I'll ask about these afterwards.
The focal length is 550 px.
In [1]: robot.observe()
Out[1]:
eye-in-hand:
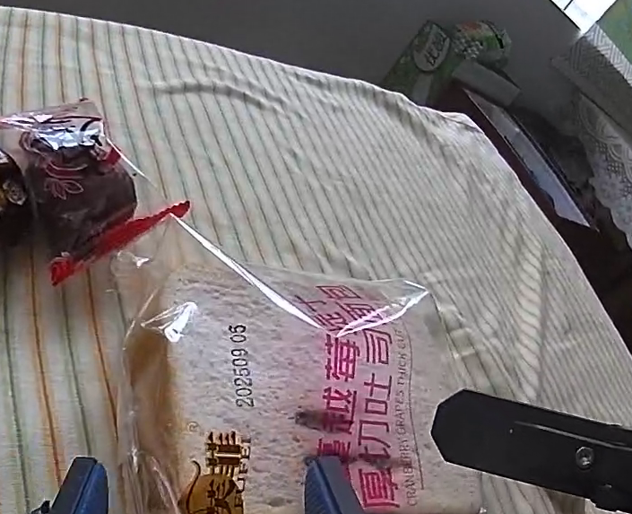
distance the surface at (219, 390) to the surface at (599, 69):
1.358 m.
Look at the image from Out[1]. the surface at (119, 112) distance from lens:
0.232 m.
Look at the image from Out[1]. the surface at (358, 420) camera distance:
0.136 m.
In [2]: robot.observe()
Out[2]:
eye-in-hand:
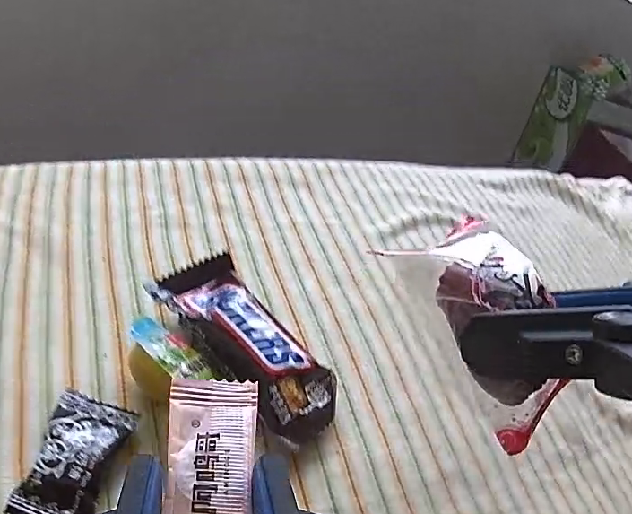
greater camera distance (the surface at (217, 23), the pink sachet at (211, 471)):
The surface at (217, 23).
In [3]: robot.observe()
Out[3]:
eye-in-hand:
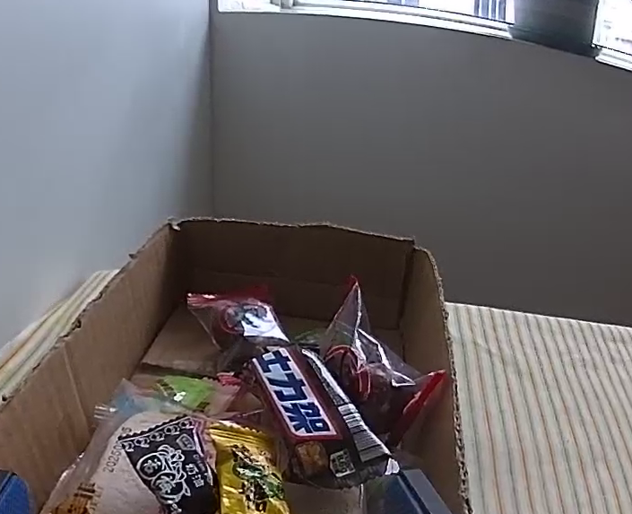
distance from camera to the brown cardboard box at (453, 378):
0.220 m.
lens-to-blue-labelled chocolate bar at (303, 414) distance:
0.198 m.
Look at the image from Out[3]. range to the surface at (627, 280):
0.819 m.
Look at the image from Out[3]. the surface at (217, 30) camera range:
0.713 m.
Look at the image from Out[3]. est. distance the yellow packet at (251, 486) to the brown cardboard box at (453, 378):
0.097 m.
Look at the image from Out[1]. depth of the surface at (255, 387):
0.122 m.
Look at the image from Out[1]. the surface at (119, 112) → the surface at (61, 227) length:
0.099 m.
